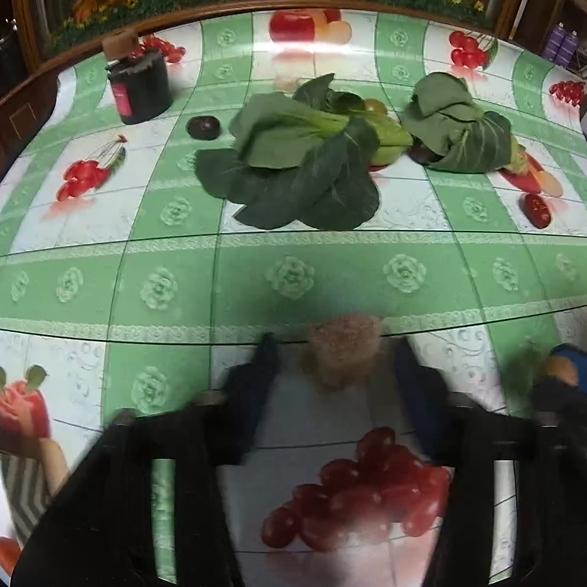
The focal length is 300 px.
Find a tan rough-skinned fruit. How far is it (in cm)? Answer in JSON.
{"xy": [344, 354], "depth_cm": 11.4}
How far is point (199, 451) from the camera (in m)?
0.060
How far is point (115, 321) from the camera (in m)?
0.124
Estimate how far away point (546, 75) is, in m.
0.279
